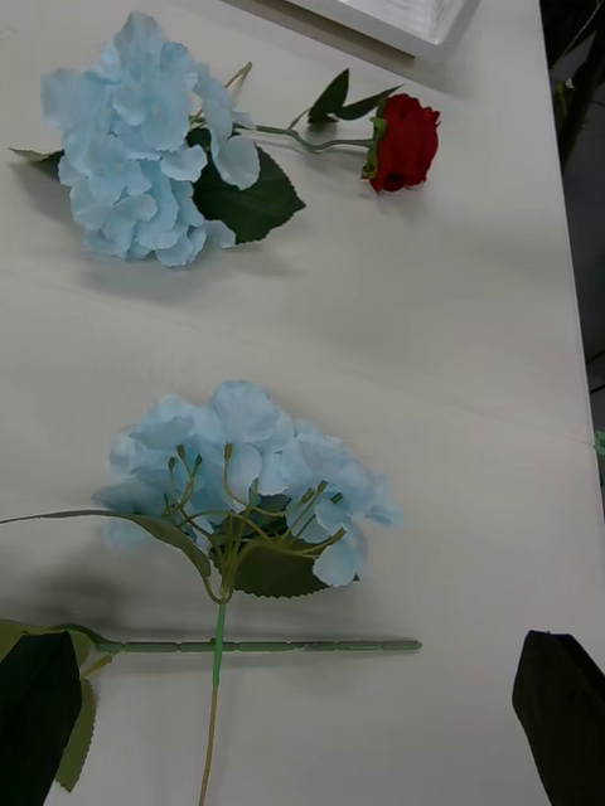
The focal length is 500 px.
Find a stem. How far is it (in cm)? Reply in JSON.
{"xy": [221, 608], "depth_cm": 28.7}
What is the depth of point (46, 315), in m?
0.356
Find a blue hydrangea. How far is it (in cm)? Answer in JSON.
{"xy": [129, 166], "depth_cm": 34.1}
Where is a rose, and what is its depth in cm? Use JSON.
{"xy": [403, 144], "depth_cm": 47.0}
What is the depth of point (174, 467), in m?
0.280
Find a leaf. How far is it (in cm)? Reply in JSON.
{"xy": [334, 96], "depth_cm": 50.4}
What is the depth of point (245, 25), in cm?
56.2
